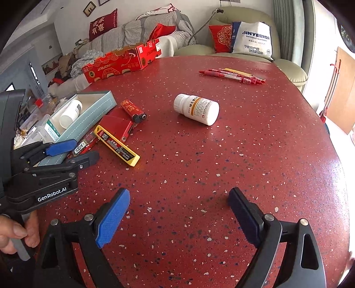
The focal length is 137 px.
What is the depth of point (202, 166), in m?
0.142
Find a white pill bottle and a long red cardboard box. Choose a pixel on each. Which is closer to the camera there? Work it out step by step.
White pill bottle: pixel (196, 108), depth ≈ 16.4 cm
Long red cardboard box: pixel (122, 62), depth ≈ 38.6 cm
Compare the depths: 16.4 < 38.6
Closer to the camera: white pill bottle
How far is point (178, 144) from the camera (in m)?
0.166
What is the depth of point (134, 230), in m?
0.107
